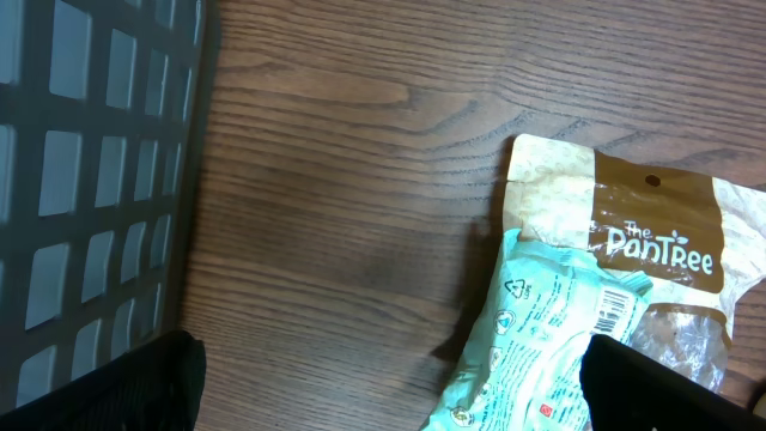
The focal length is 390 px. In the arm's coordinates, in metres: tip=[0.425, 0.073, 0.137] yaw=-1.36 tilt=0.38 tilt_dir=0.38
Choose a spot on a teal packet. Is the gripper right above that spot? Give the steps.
Teal packet: pixel (557, 303)
Where the gripper would land: (398, 251)
Gap right in the image ≈ 0.076 m
Gap up in the image ≈ -0.013 m
Image right, in the arm's axes = (cos(yaw), sin(yaw)) = (cos(-1.36), sin(-1.36)) = (0.209, -0.978)
Image up, in the arm's axes = (-sin(yaw), cos(yaw)) = (0.978, 0.209)
Move = gap right × image right + gap up × image up = 0.076 × (0.209, -0.978) + (-0.013) × (0.978, 0.209) = (0.003, -0.077) m
New position = tip + move = (0.425, 0.073) + (0.003, -0.077) = (0.428, -0.004) m
Length of the move = √(0.003² + (-0.077)²) = 0.077 m
Lined up (within 0.02 m)? 0.077 ≥ 0.02, so no
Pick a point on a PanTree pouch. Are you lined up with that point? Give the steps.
PanTree pouch: pixel (666, 222)
Where the gripper would land: (398, 251)
Gap right in the image ≈ 0.136 m
Gap up in the image ≈ 0.023 m
Image right, in the arm's axes = (cos(yaw), sin(yaw)) = (cos(-1.36), sin(-1.36)) = (0.209, -0.978)
Image up, in the arm's axes = (-sin(yaw), cos(yaw)) = (0.978, 0.209)
Move = gap right × image right + gap up × image up = 0.136 × (0.209, -0.978) + 0.023 × (0.978, 0.209) = (0.051, -0.128) m
New position = tip + move = (0.425, 0.073) + (0.051, -0.128) = (0.476, -0.055) m
Length of the move = √(0.051² + (-0.128)²) = 0.138 m
Lined up (within 0.02 m)? 0.138 ≥ 0.02, so no
